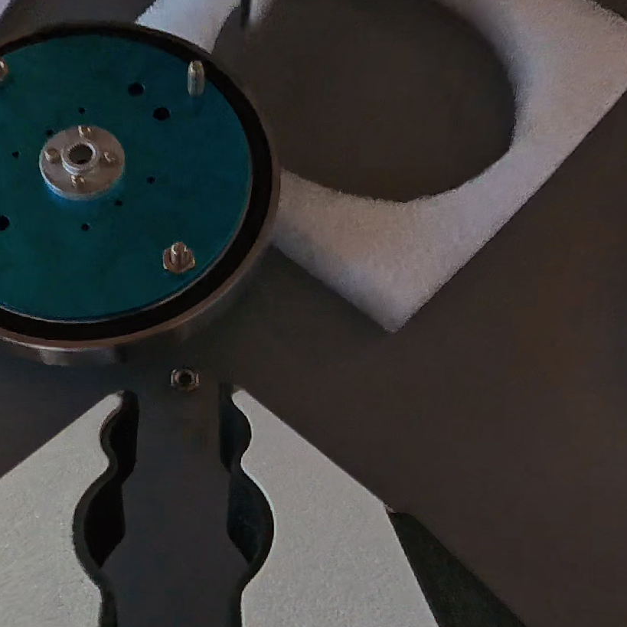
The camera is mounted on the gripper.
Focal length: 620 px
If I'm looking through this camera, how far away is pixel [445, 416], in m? around 0.167 m
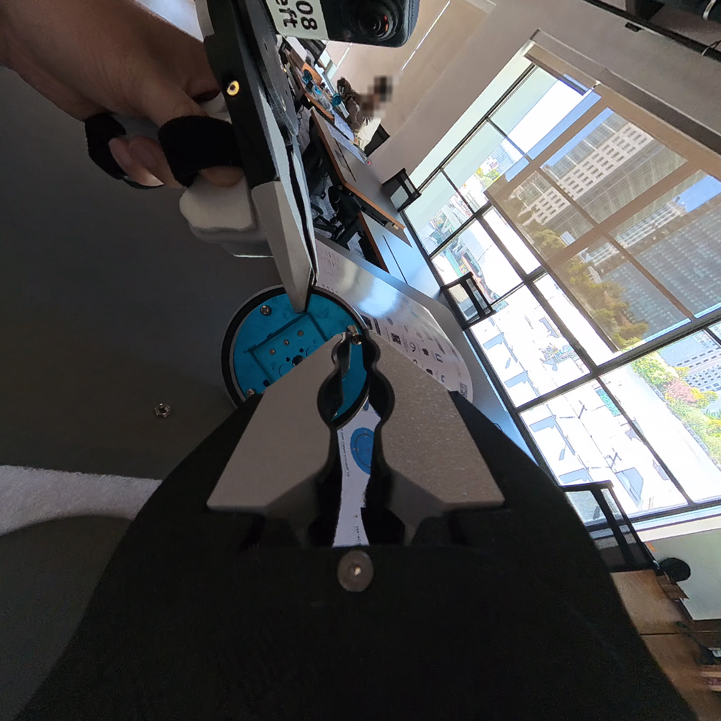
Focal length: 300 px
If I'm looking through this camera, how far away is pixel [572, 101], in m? around 3.338 m
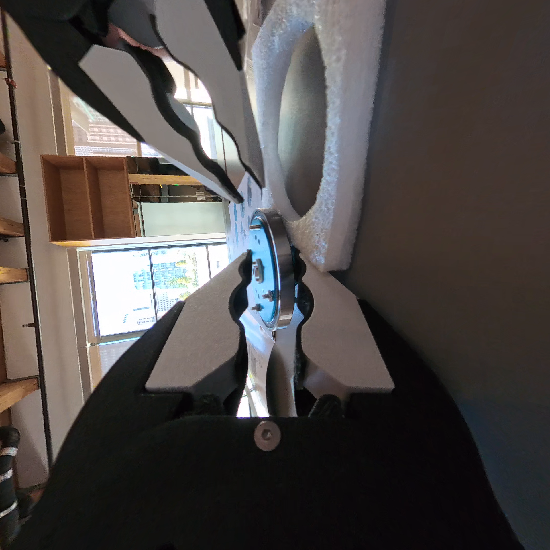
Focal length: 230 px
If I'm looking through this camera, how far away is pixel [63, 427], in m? around 2.685 m
